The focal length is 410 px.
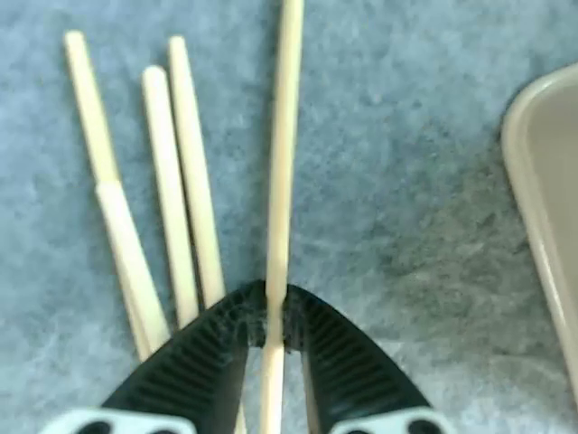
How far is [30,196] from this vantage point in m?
0.106

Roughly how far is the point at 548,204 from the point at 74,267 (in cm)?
13.6

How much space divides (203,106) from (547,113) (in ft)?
0.321

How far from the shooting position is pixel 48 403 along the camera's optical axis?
0.114 m

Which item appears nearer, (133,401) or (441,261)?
(133,401)

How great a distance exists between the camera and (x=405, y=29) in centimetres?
11.5

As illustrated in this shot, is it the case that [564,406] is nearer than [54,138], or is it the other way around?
[54,138]

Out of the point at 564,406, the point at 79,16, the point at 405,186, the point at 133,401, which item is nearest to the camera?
the point at 133,401

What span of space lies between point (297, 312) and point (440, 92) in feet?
0.246

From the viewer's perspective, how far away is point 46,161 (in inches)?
4.14

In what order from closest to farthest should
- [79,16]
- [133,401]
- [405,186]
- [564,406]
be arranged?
[133,401] < [79,16] < [405,186] < [564,406]

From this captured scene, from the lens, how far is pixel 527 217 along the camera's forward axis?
0.415ft

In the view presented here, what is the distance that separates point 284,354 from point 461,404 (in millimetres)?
64

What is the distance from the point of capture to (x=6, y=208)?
105 mm

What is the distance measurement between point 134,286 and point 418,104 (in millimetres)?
94

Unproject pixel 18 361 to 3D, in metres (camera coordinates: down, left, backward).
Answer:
(0.039, 0.077, -0.111)

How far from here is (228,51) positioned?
0.355 ft

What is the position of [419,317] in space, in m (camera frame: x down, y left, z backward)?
(0.032, -0.038, -0.128)

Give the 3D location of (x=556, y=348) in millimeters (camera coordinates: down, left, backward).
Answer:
(44, -87, -138)

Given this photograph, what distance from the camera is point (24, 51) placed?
10.1cm

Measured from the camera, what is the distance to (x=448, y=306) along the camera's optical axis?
0.129 m

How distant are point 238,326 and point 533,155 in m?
0.096

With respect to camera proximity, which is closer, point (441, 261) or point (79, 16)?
point (79, 16)
